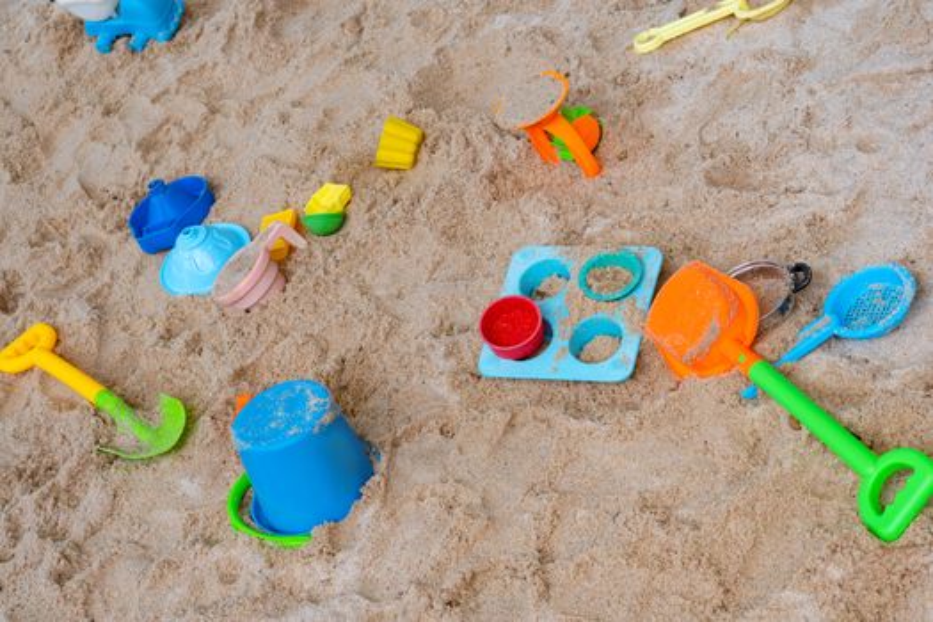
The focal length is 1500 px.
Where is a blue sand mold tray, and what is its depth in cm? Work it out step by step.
Pixel: (587, 329)
Endpoints: (480, 365), (660, 272)
Apparent size = √((660 - 480)² + (365 - 272)²) = 203 px
Real size ≈ 21.3 cm
Distance = focal length · real size / apparent size = 1500 · 21.3 / 203 = 157.4 cm
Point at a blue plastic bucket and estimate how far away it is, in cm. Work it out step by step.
Pixel: (299, 457)
Endpoints: (283, 382), (317, 525)
Apparent size = √((317 - 283)² + (525 - 382)²) = 147 px
Real size ≈ 14.5 cm
Distance = focal length · real size / apparent size = 1500 · 14.5 / 147 = 148.0 cm
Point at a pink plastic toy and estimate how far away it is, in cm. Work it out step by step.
Pixel: (255, 271)
Endpoints: (224, 306), (290, 228)
Apparent size = √((290 - 224)² + (306 - 228)²) = 102 px
Real size ≈ 12.0 cm
Distance = focal length · real size / apparent size = 1500 · 12.0 / 102 = 176.5 cm
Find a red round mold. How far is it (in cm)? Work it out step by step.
Pixel: (512, 327)
Endpoints: (496, 301), (528, 356)
Apparent size = √((528 - 496)² + (356 - 301)²) = 64 px
Real size ≈ 6.8 cm
Distance = focal length · real size / apparent size = 1500 · 6.8 / 64 = 159.4 cm
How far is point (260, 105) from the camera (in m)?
2.039
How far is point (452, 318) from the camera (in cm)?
166.2
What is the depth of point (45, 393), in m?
1.765
